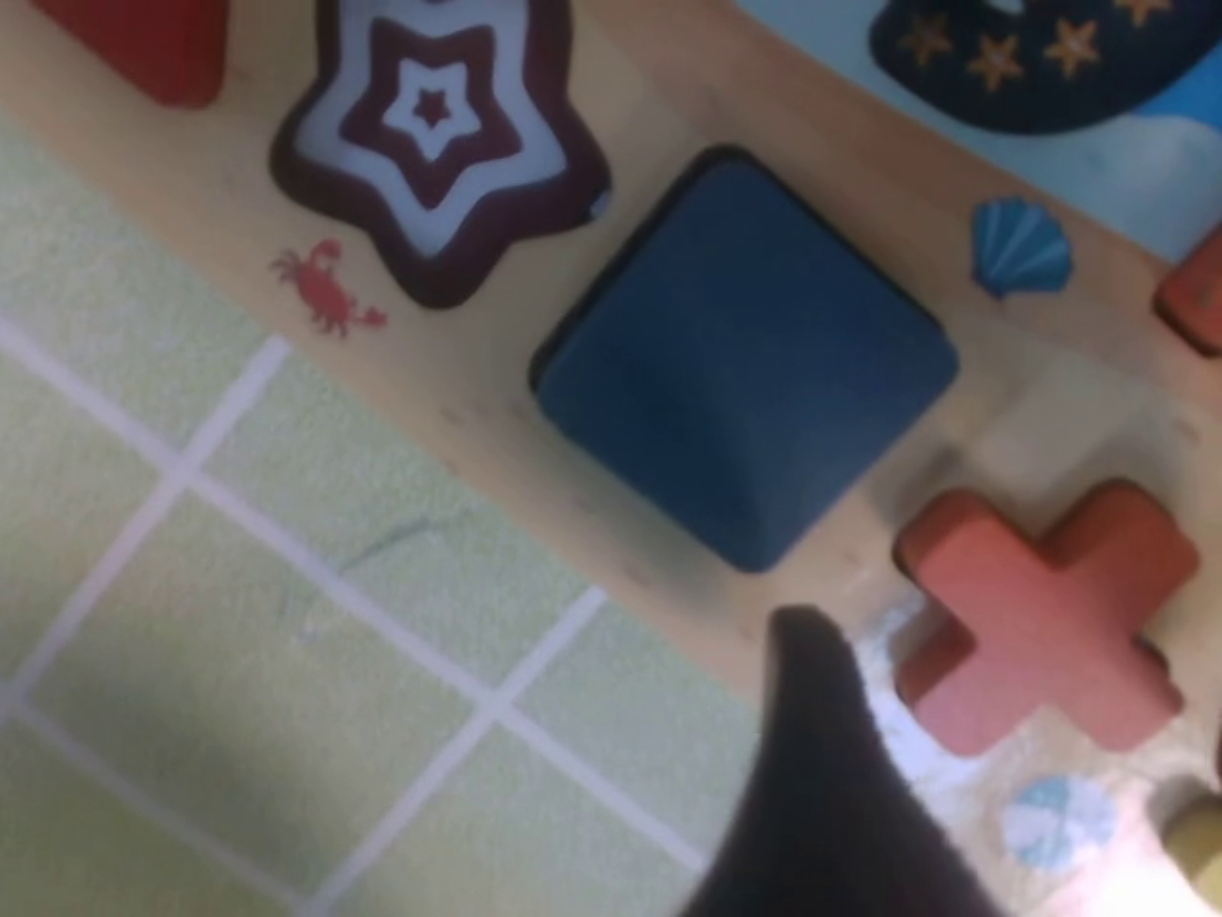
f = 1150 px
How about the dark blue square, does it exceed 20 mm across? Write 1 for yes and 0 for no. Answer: 1
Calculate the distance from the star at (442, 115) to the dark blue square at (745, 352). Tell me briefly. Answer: Roughly 44 mm.
